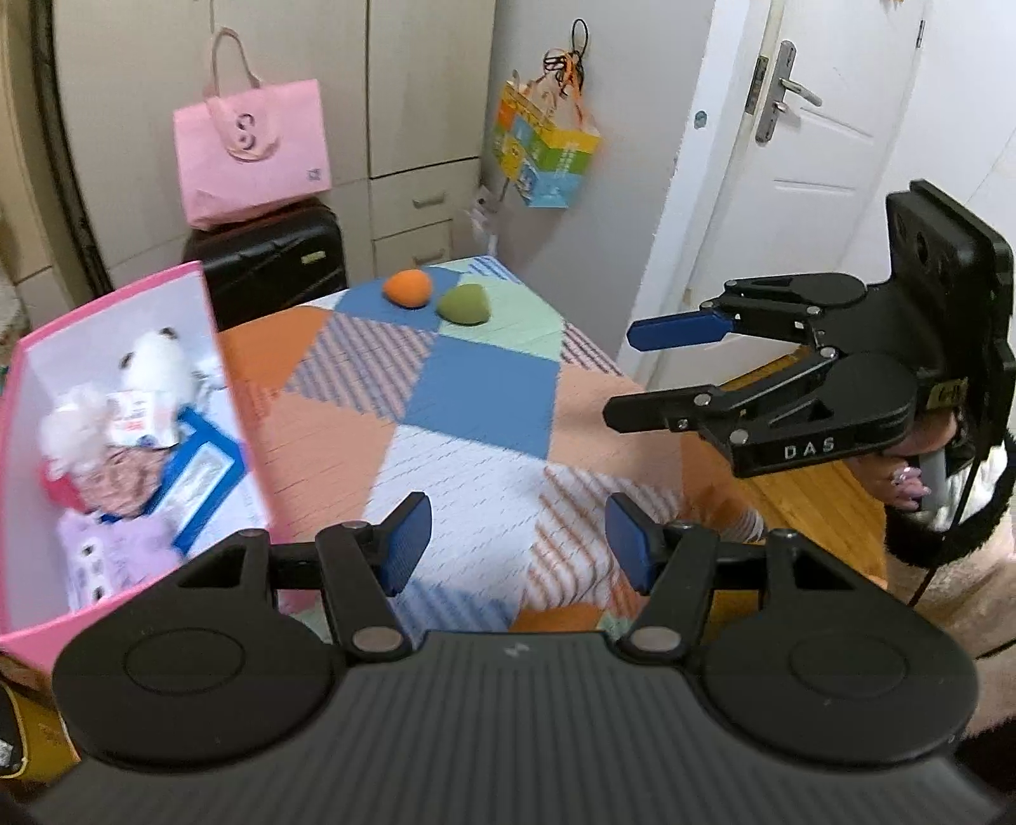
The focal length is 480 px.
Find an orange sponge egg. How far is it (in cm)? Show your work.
Location: (411, 287)
Endpoints: (382, 288), (432, 288)
Size in the image = 432 - 382 = 50 px
True size ≈ 5.4 cm
Distance from the camera = focal length · true size / size in the image = 480 · 5.4 / 50 = 51.8 cm
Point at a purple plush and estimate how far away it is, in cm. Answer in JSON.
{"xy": [132, 560], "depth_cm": 21.5}
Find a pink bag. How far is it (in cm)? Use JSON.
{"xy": [252, 153], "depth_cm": 75.2}
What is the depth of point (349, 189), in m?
1.07
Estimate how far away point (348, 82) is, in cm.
86.9
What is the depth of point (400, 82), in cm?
94.7
